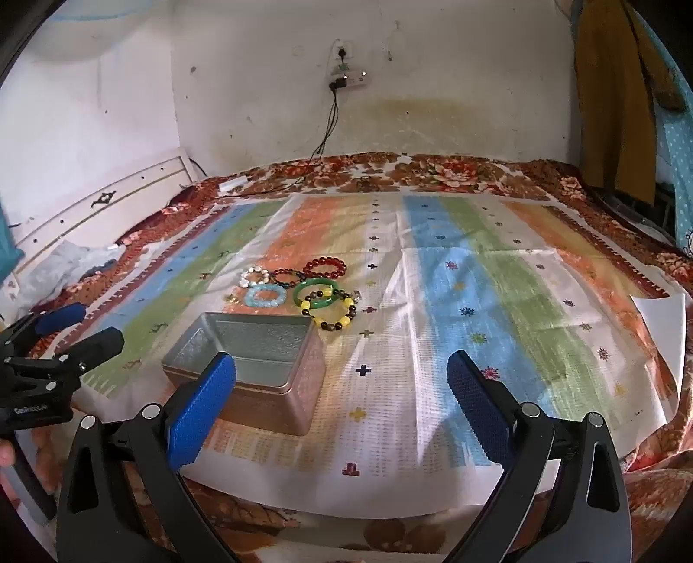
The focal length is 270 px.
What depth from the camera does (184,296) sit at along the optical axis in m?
0.43

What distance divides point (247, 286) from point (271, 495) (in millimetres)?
347

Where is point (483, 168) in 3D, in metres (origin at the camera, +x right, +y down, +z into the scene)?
(0.555, -0.466, 0.898)

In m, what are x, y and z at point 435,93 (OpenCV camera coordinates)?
(0.389, -0.826, 0.890)

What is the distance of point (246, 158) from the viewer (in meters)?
1.20

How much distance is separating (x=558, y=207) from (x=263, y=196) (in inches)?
44.38

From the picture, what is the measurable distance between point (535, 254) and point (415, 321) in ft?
1.12

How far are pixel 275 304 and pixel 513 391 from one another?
339mm

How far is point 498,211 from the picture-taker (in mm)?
680

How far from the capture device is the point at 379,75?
0.89m

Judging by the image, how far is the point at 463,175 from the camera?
2.988ft

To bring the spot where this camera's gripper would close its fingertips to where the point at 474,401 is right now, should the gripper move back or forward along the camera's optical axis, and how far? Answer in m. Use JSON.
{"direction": "back", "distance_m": 0.047}

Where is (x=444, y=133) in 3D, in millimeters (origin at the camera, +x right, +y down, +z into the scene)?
(438, -665, 987)

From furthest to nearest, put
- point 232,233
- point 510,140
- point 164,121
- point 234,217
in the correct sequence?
point 164,121
point 510,140
point 234,217
point 232,233

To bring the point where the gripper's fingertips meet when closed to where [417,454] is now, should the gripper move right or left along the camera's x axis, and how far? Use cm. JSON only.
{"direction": "right", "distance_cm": 5.8}

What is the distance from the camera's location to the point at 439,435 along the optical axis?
19.6 cm

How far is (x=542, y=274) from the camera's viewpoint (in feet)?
1.28

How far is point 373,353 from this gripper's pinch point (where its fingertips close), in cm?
16.9

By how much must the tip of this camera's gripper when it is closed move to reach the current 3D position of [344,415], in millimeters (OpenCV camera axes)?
(-2, 84, 95)

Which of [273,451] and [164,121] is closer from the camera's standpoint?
[273,451]

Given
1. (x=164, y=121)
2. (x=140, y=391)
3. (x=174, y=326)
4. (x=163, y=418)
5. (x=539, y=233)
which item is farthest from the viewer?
(x=164, y=121)

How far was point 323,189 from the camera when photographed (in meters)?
0.94

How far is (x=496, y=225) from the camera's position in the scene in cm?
58.9

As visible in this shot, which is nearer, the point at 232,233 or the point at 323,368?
the point at 323,368

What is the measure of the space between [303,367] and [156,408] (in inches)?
6.06

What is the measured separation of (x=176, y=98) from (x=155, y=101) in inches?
6.14

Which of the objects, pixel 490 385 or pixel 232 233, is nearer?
pixel 490 385
